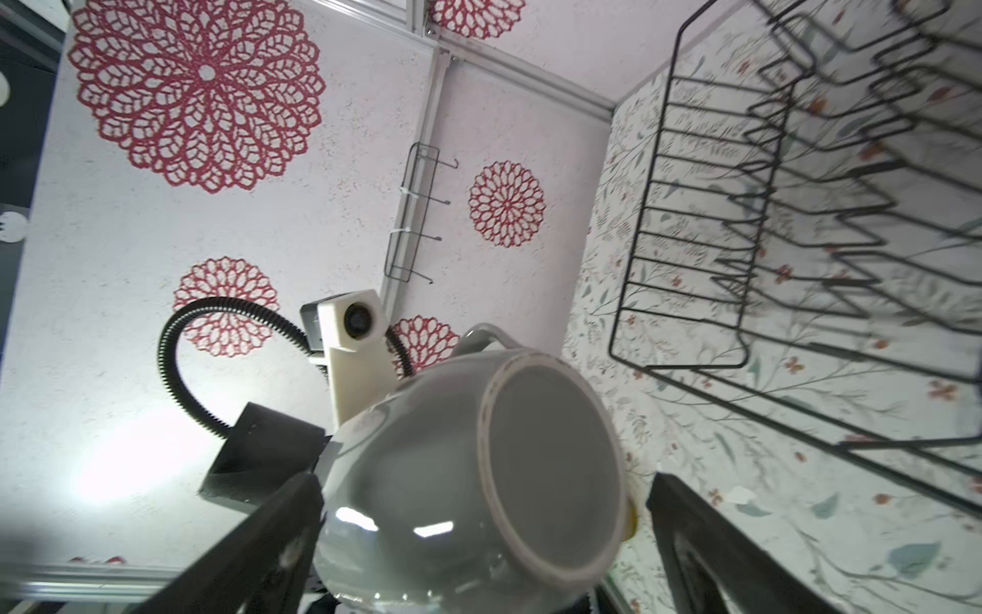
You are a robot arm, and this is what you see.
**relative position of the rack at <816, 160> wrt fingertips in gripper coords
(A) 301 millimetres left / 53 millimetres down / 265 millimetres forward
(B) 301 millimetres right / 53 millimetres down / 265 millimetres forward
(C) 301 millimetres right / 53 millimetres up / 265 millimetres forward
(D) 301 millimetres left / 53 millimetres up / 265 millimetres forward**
C

